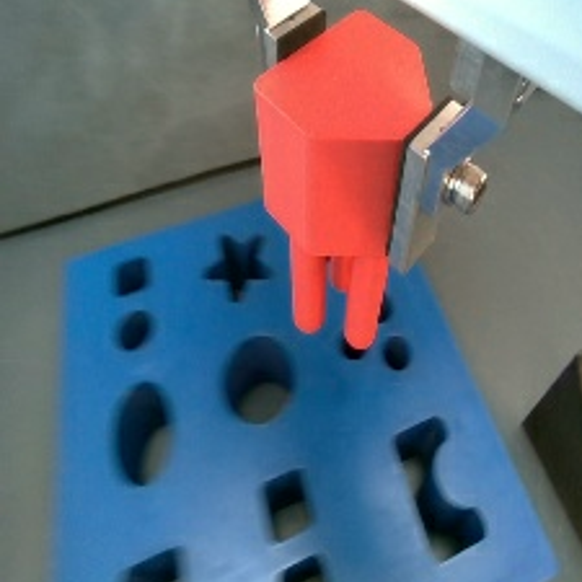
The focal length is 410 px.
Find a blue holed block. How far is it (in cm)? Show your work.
Pixel: (384, 469)
Opposite edges: (63, 400), (482, 400)
Span in pixels = 482 - 63 = 419 px
True span ≈ 23.6 cm
Depth = focal length × true span / span in pixels = 410 × 23.6 / 419 = 23.1 cm
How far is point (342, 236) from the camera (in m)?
0.141
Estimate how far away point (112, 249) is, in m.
0.276
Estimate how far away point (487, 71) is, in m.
0.093
